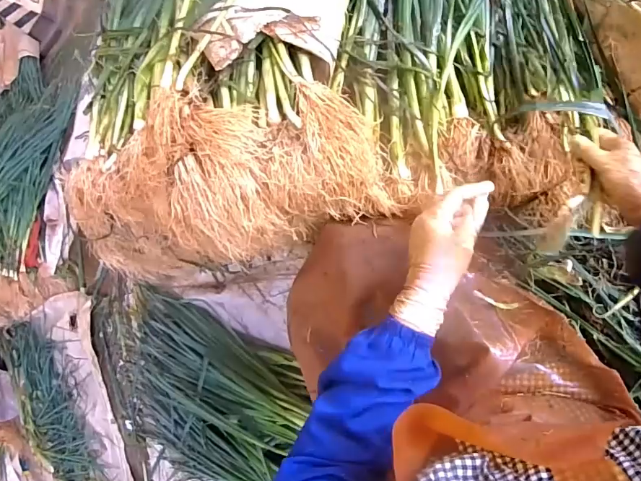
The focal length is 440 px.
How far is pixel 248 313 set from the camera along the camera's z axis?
1013 mm

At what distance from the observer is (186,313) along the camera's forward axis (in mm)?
1089

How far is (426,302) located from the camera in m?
0.43

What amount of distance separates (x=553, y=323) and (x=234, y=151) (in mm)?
453

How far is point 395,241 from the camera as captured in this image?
53.9 cm

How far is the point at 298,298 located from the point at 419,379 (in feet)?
0.97

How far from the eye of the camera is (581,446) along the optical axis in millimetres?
266

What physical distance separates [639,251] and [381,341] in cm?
30.0

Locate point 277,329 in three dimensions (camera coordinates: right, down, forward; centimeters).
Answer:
(-10.3, 20.1, 100.3)

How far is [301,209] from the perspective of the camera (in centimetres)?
55.3

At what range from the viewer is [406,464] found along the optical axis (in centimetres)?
30.4

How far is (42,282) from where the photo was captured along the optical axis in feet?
5.02

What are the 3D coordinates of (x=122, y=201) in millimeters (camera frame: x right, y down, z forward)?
(-274, -46, 561)

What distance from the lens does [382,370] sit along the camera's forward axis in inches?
16.22

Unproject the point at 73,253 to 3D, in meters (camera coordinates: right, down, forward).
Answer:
(-0.993, 0.070, 1.562)
